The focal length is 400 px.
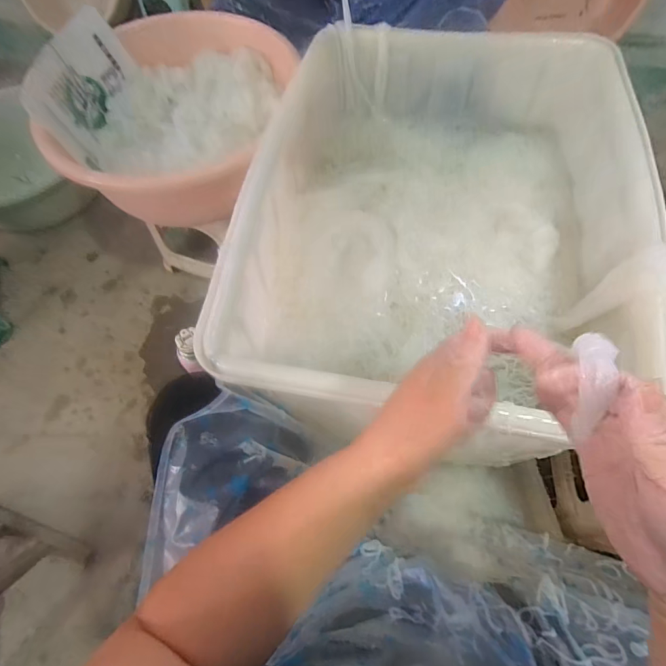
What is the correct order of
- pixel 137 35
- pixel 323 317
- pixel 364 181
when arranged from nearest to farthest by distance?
1. pixel 323 317
2. pixel 364 181
3. pixel 137 35

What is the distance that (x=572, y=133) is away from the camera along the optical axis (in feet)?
2.357

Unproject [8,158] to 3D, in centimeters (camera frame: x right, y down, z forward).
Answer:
(-100.2, -53.9, 121.8)

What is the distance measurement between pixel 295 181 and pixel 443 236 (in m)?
0.273

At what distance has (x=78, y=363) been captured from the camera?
3.225 ft

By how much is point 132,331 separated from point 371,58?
0.796 metres

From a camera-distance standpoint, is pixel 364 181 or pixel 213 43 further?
pixel 213 43

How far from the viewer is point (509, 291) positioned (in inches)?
24.49

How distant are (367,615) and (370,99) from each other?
0.855m

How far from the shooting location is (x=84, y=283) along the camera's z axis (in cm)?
108.4

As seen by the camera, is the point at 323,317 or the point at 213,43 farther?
the point at 213,43

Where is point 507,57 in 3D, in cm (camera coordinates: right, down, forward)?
(31.5, -49.9, 73.3)

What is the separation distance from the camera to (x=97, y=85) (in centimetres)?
81.1

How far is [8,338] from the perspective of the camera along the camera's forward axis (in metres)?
1.010

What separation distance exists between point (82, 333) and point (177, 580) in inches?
37.38

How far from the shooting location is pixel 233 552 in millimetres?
268

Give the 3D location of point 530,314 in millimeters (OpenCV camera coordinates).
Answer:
(295, -28, 609)

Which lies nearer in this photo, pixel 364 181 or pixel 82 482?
pixel 364 181

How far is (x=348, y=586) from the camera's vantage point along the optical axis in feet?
1.329

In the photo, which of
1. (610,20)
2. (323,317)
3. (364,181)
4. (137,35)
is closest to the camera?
(323,317)

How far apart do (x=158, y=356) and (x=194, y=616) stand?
32.30 inches

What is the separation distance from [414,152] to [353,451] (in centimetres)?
68.5

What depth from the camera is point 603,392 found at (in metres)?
0.204
